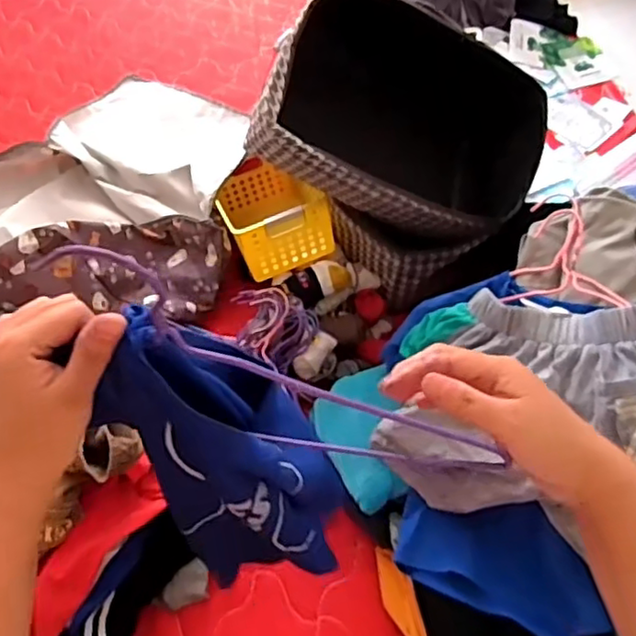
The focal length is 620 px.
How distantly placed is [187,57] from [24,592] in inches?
53.23

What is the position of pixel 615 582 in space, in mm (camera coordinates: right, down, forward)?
(172, 150, 410)

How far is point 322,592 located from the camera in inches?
37.72

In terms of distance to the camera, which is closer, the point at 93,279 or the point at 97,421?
the point at 97,421

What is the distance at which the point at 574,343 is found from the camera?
28.87 inches

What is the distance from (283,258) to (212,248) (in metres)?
0.13

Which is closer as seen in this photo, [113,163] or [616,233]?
[616,233]

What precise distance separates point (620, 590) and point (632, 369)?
0.34 meters

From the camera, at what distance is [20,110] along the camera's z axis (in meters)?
1.37

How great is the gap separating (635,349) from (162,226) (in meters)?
0.80

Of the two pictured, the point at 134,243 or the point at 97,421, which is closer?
the point at 97,421

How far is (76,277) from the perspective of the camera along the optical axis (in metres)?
1.03

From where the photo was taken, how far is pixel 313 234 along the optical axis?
3.452 feet

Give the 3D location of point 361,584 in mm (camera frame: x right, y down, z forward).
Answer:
(57, 367, 962)

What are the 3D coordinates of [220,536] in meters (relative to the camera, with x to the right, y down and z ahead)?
(-0.096, 0.203, 0.633)

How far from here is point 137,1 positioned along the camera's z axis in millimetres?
1502

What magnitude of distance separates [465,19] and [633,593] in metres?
1.33

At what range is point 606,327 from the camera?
0.72 meters

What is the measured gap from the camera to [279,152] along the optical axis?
2.902 ft

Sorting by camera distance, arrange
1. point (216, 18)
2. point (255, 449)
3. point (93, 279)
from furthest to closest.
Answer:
1. point (216, 18)
2. point (93, 279)
3. point (255, 449)

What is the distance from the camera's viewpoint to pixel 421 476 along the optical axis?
0.87 meters

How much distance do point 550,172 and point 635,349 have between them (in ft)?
2.16

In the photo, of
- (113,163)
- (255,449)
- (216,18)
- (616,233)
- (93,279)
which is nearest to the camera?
(255,449)
